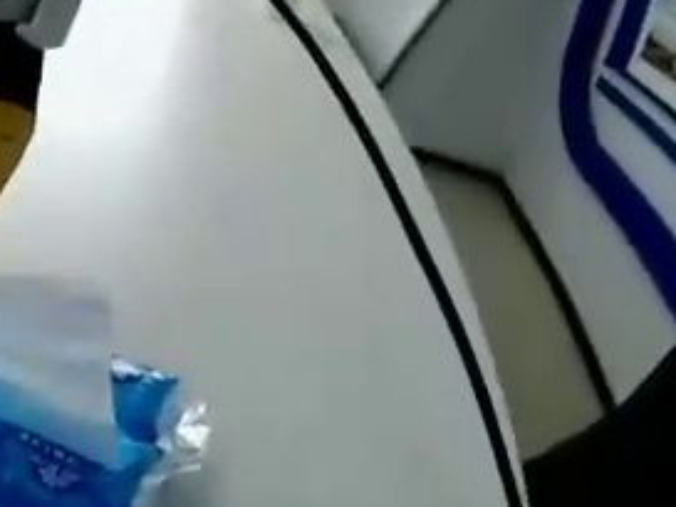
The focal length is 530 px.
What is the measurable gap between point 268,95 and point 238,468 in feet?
1.041

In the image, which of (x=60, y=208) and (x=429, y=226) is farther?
(x=429, y=226)

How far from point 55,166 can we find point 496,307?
1703mm

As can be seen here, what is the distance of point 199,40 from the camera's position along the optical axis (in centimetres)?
49.0

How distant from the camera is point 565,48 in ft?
6.348

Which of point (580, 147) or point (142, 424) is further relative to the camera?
point (580, 147)

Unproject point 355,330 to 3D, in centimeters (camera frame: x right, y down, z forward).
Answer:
(0.9, 3.6, 25.1)

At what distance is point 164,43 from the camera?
1.543 ft

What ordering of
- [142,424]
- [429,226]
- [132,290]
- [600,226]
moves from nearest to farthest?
[142,424] → [132,290] → [429,226] → [600,226]

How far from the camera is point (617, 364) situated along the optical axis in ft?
5.428

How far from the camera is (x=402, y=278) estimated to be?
0.947ft

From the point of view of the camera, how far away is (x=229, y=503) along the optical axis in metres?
0.171

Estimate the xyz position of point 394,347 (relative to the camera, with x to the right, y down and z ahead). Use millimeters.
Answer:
(28, 44, 249)

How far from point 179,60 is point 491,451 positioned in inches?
15.81

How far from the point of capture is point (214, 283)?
0.246m

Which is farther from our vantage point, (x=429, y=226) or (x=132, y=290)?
(x=429, y=226)

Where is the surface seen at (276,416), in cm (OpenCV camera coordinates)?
(-2.3, 6.5, 20.3)

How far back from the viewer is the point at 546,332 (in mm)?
1791

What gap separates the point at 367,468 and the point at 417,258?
0.459 feet

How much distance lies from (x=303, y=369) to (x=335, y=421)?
0.028 meters

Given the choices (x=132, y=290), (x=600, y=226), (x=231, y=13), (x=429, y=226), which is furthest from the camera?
(x=600, y=226)

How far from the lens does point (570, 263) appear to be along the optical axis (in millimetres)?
1957

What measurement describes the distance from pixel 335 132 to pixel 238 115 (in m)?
0.074
